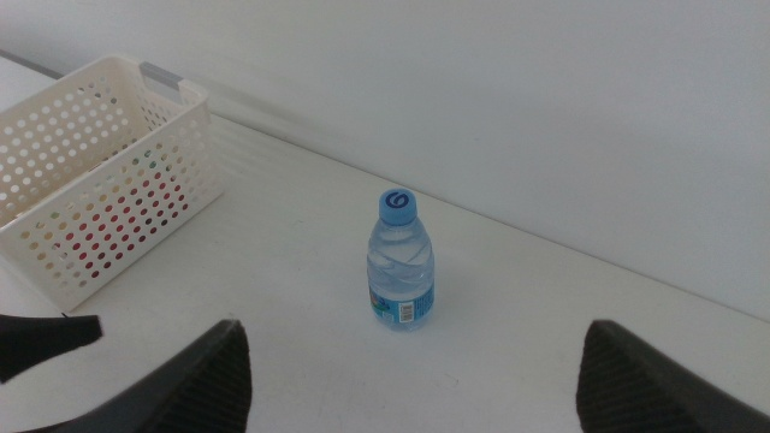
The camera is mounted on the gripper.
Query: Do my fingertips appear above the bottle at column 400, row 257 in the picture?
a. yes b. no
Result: b.
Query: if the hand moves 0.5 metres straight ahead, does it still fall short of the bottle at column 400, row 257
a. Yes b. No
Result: b.
